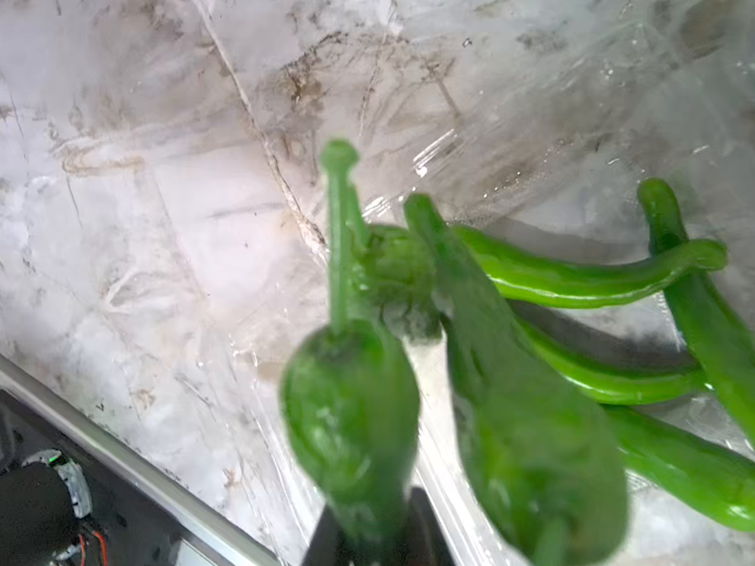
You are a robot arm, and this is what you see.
gripper has to go right for the pepper at x=530, y=278?
yes
How much does the wrist need to advance for the fingertips to be even with the pepper at x=530, y=278, in m? Roughly is fine.
0.10 meters
